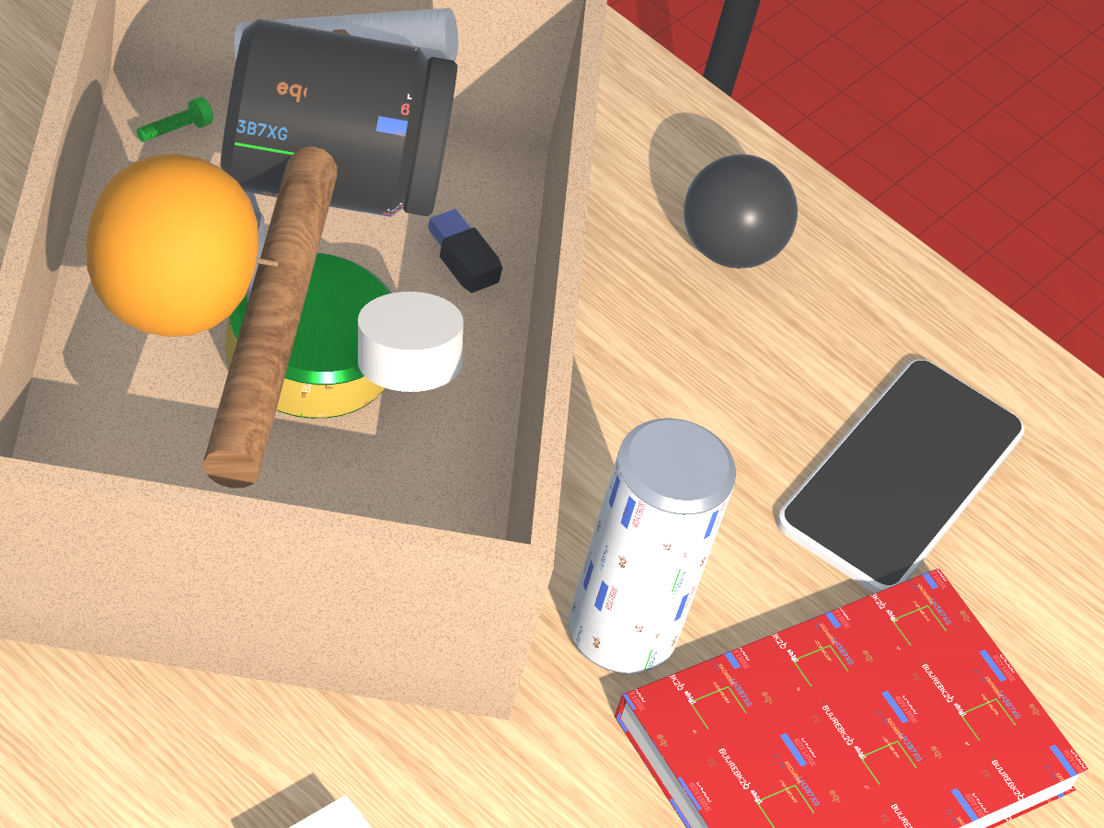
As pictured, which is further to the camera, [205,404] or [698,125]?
[698,125]

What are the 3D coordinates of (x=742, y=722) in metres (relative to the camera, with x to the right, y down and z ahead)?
(0.088, 0.142, 1.315)

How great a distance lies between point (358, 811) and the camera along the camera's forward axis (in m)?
1.245

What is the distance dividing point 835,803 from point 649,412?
247mm

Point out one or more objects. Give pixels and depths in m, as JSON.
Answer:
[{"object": "bolt", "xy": [179, 120], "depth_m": 1.502}, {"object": "plug", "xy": [465, 251], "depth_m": 1.472}]

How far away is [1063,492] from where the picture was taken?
1.463m

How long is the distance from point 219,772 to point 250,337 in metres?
0.195

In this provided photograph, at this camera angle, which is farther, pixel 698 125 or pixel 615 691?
pixel 698 125

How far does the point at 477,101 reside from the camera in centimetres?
152.9

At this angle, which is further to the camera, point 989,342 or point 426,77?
point 989,342

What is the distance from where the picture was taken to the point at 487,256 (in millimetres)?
1473

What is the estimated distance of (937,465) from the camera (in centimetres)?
144.9

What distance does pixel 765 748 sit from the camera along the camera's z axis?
1.309 m

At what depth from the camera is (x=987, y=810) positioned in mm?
1308

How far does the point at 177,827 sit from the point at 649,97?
0.539m

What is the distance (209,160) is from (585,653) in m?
0.353

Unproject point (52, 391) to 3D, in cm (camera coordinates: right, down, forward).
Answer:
(-24.2, -1.1, 138.8)

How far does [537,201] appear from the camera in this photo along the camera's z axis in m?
1.524
